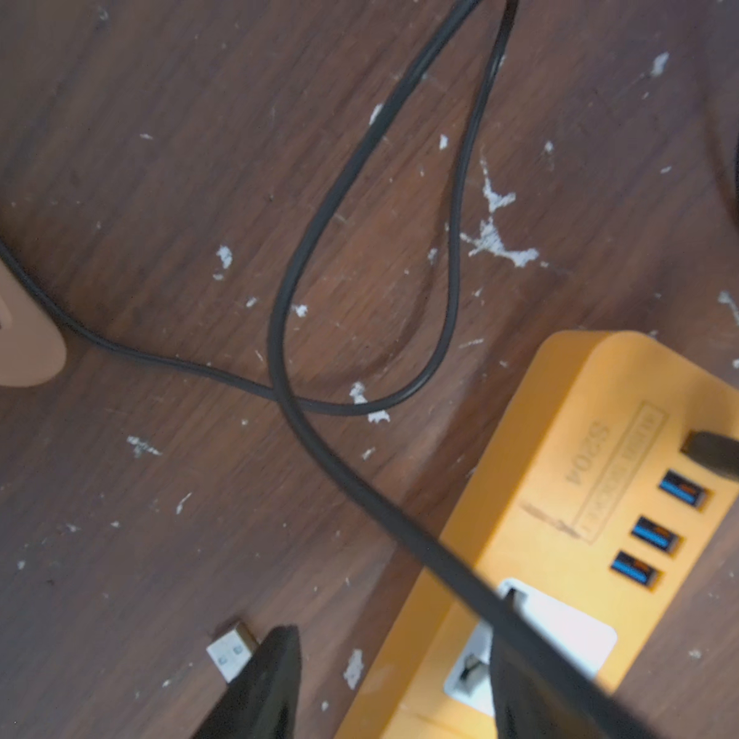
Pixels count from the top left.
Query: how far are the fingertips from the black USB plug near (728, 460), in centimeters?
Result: Something like 8.3 centimeters.
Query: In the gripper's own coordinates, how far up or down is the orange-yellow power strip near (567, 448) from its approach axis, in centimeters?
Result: For the arm to point straight at the orange-yellow power strip near (567, 448), its up/down shift in the gripper's own frame is 2.8 centimeters up.
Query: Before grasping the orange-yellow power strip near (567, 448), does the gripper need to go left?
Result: no
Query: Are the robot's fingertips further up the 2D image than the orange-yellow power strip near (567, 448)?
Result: No.
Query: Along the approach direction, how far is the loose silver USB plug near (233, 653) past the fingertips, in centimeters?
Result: Approx. 2.0 centimeters.
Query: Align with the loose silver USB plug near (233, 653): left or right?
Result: Left!
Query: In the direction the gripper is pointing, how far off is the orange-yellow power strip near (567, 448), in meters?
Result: The orange-yellow power strip near (567, 448) is 0.025 meters ahead.
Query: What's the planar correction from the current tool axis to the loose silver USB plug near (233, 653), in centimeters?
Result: To line the gripper up with the loose silver USB plug near (233, 653) in its own frame, it should move 5.0 centimeters left and 4.2 centimeters down.
